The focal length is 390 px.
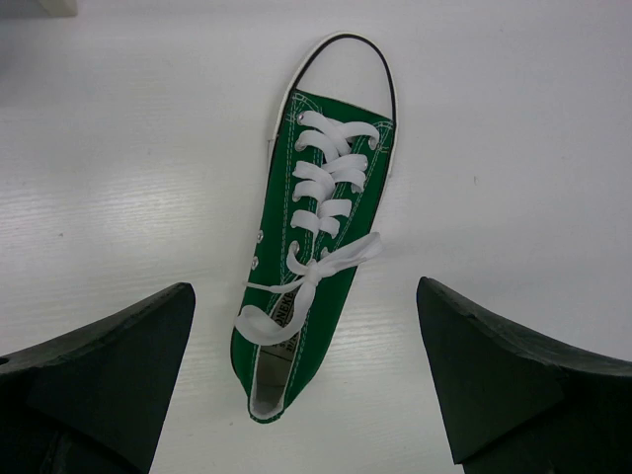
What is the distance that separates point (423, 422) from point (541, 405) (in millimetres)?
279

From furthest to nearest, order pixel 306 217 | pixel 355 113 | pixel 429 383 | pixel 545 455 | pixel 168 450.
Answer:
pixel 429 383, pixel 168 450, pixel 355 113, pixel 306 217, pixel 545 455

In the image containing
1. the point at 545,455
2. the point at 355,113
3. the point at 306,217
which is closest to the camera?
the point at 545,455

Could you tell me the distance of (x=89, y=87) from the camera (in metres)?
0.273

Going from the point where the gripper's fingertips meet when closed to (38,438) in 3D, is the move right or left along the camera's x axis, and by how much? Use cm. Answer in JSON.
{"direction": "left", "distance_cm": 4.4}

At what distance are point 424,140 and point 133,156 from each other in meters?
0.221

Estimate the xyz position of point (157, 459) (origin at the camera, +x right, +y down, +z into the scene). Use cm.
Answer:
(-11.8, 16.1, 28.3)

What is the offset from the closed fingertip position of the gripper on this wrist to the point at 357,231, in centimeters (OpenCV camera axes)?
(3.2, -2.5, 11.8)

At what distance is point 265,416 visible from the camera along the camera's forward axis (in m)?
0.217

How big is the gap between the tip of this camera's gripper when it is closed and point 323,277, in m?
0.086

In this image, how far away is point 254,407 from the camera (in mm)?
218

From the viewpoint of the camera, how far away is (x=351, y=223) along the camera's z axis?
0.259 meters

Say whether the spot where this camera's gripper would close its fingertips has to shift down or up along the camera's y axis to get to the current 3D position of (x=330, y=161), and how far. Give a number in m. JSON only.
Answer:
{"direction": "up", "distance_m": 0.068}

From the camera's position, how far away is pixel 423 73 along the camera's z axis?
31.1 centimetres

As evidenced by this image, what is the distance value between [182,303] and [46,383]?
0.222ft

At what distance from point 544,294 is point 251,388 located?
0.259 meters

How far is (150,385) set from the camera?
110 millimetres

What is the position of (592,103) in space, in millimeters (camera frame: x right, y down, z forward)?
(239, -119, 335)

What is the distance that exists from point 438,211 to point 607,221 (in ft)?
0.524

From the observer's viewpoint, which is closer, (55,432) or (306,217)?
(55,432)

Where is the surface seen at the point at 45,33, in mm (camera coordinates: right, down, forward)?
(-189, -144, 269)

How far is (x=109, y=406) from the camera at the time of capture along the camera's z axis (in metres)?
0.089

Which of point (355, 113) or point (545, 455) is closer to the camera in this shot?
point (545, 455)

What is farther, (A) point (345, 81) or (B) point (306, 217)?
(A) point (345, 81)

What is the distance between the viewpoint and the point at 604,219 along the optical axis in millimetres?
339

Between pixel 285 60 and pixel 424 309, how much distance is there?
231 mm

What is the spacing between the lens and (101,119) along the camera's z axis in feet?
0.902
